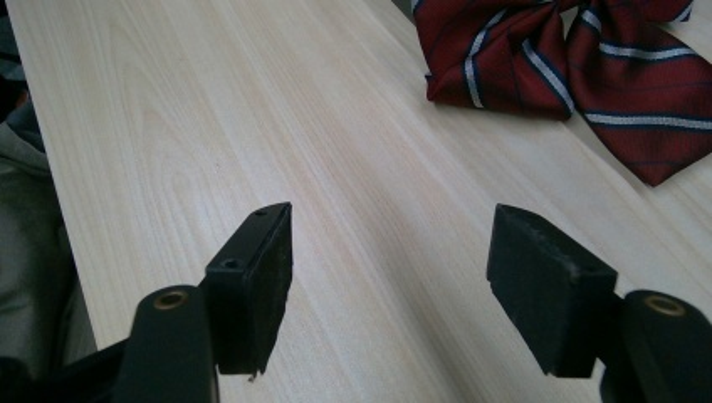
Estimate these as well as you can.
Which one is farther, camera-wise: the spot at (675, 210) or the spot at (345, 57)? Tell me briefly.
The spot at (345, 57), it's more distant.
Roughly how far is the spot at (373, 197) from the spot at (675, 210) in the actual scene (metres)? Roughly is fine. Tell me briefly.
Straight line: 0.13 m.
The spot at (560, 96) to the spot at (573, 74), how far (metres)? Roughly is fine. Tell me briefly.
Roughly 0.01 m.
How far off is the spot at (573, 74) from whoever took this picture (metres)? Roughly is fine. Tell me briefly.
Looks like 0.16 m.
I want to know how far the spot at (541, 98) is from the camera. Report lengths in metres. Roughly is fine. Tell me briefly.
About 0.17 m.
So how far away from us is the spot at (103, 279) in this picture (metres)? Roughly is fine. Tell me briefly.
Depth: 0.19 m.
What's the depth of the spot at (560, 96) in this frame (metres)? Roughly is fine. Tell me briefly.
0.16 m from the camera.
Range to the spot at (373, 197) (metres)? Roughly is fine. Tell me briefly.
The camera is 0.18 m from the spot at (373, 197).
